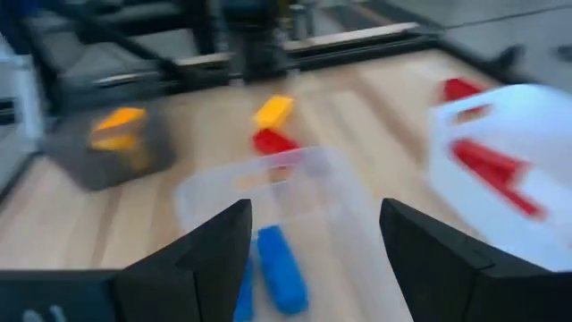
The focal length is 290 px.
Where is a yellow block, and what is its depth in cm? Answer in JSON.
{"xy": [271, 115], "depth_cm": 41.7}
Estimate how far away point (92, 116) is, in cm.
45.7
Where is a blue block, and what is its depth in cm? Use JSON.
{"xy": [287, 286], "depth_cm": 21.0}
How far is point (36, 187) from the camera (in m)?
0.368
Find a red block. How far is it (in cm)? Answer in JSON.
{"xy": [273, 143], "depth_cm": 37.0}
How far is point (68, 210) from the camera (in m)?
0.332
